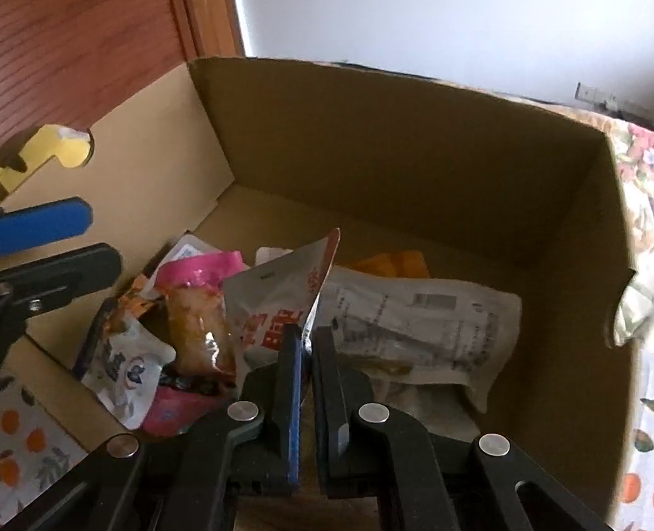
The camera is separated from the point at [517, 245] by twenty-five centimetres.
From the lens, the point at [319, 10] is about one hundred sixty-three centimetres away.
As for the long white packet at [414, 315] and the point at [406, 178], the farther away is the point at [406, 178].
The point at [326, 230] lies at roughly thirty centimetres from the camera.
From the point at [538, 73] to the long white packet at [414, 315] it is one hundred seventy-seven centimetres.
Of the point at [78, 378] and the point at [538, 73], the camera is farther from the point at [538, 73].
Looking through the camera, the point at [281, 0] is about one hundred sixty-four centimetres away.
